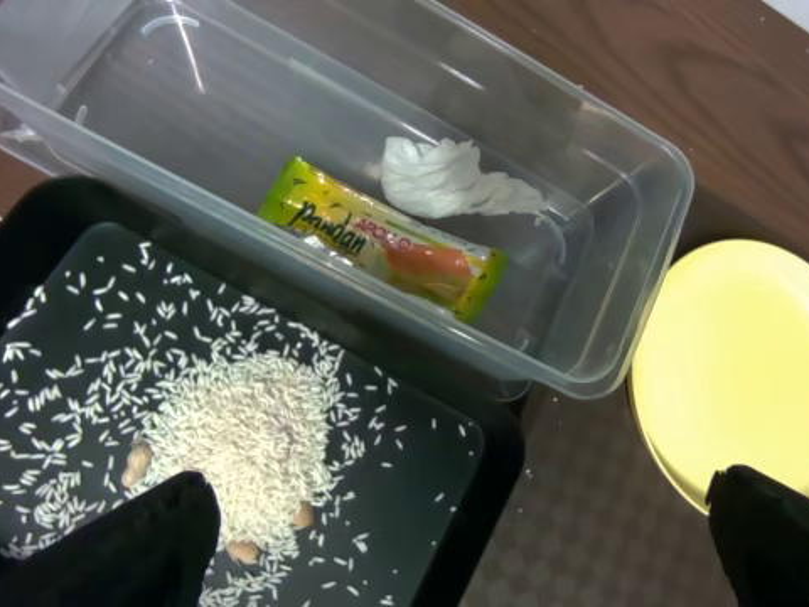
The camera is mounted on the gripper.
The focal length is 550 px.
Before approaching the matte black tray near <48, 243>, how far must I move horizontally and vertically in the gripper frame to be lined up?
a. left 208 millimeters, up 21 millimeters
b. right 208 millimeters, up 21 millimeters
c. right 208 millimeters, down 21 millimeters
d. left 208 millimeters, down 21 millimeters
d
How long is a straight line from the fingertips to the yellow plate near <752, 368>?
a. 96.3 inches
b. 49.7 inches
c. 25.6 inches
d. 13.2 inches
d
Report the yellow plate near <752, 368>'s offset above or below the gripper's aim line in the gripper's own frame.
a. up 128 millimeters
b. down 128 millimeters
b
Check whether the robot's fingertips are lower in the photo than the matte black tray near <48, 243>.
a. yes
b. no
a
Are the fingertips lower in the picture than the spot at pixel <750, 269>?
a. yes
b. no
a
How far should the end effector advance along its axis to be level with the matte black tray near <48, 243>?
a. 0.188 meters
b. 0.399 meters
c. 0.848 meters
a
